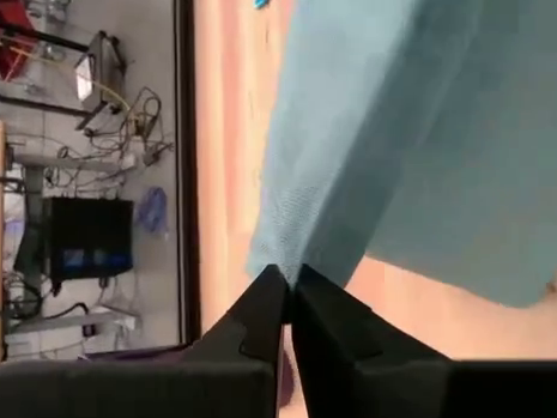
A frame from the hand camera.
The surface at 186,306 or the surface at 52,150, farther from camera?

the surface at 52,150

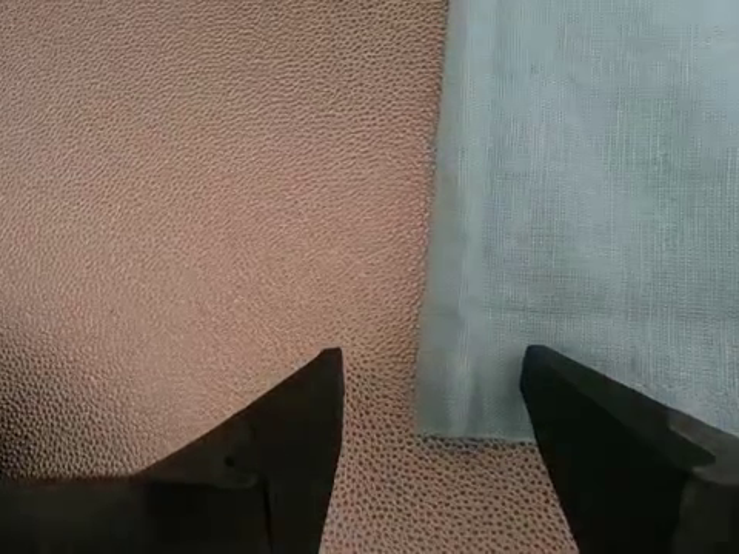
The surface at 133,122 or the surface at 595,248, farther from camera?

the surface at 133,122

